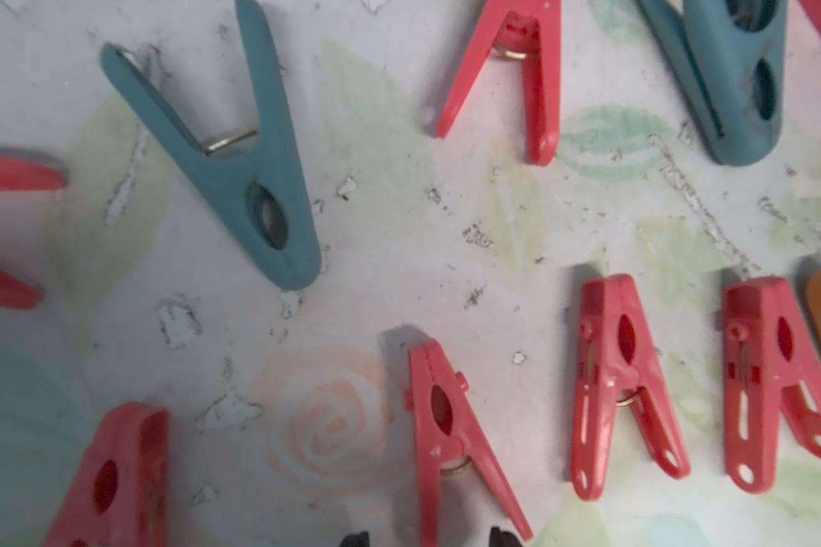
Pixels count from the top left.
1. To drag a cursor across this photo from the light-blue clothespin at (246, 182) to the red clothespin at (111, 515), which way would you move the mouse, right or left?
left
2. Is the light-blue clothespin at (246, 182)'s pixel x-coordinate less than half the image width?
yes
